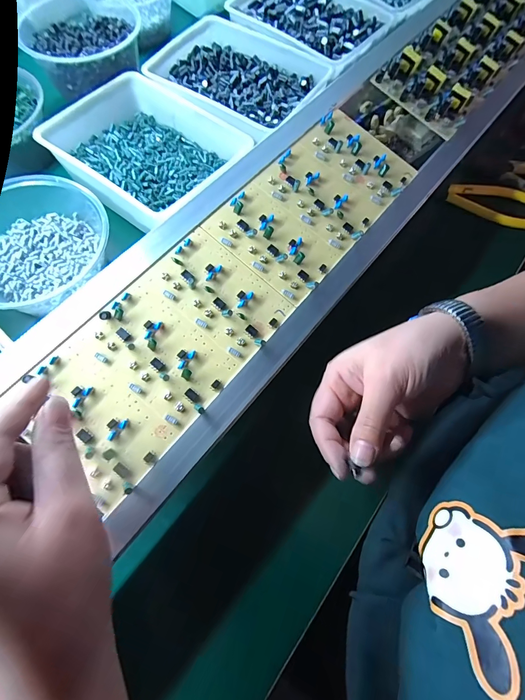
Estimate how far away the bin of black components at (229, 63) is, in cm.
43.8
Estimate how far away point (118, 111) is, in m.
0.36
